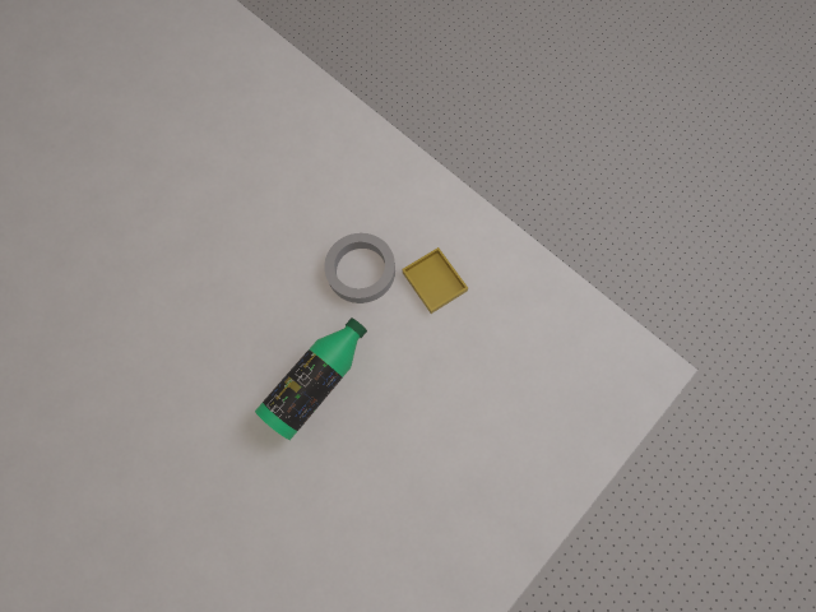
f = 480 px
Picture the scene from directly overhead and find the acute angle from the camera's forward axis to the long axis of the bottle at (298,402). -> approximately 41°
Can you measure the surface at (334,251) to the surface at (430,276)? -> approximately 15 centimeters
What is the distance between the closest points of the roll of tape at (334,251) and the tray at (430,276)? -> approximately 1 centimeter
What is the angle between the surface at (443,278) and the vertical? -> approximately 90°
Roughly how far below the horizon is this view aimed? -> approximately 72°
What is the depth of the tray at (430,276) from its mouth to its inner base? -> approximately 1 centimeter
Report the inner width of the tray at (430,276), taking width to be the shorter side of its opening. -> approximately 6 centimeters
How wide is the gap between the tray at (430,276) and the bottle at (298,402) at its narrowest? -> approximately 10 centimeters
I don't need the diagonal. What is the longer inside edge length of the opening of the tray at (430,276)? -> approximately 7 centimeters
